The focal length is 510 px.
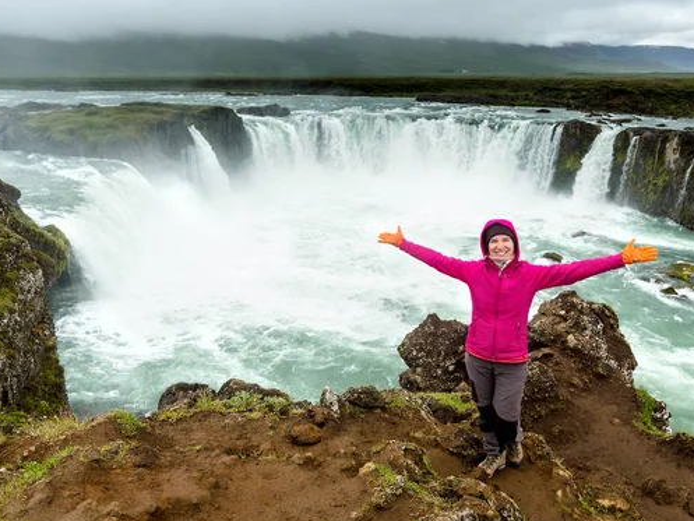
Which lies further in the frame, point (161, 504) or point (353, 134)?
point (353, 134)

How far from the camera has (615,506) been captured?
19.2ft

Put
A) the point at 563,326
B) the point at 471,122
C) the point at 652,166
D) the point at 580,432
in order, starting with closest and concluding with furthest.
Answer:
1. the point at 580,432
2. the point at 563,326
3. the point at 652,166
4. the point at 471,122

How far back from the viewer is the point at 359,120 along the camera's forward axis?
147 ft

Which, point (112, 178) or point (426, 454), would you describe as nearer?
point (426, 454)

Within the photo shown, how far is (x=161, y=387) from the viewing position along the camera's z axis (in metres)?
14.8

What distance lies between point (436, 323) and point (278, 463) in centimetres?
596

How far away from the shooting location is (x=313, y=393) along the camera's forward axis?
1485 centimetres

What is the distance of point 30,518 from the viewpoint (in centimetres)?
439

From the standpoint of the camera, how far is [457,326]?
10.7 meters

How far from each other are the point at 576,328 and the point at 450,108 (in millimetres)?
53649

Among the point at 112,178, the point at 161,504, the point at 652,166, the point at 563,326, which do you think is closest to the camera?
the point at 161,504

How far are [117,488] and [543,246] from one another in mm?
25973

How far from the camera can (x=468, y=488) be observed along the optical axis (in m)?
5.03

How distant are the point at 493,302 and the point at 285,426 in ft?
9.95

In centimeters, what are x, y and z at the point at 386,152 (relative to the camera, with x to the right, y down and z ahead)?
(343, -939, 4453)

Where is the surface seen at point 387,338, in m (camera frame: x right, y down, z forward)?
(1.42, 2.73, 17.92)

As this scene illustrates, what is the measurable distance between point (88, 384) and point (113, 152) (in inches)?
915

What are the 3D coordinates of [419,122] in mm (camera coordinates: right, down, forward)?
(6261, -11899, 43813)

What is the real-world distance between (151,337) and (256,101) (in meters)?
55.1

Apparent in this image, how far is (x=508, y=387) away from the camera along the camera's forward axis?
5350 mm

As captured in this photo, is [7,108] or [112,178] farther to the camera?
[7,108]

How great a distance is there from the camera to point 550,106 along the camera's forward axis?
6030 cm
